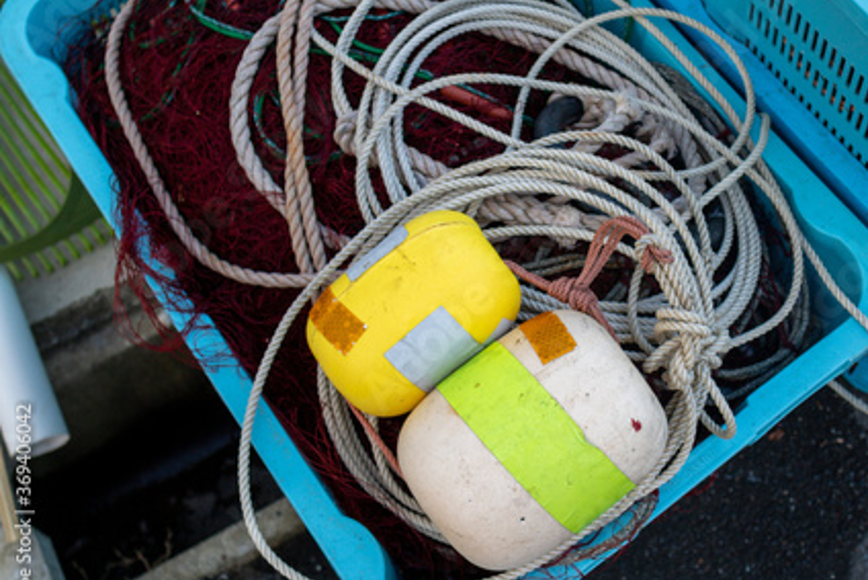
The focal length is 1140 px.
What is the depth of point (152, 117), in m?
1.132
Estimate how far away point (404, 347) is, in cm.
86.2
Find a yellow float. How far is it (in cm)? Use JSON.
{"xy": [412, 312], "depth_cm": 86.0}
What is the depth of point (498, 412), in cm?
83.7
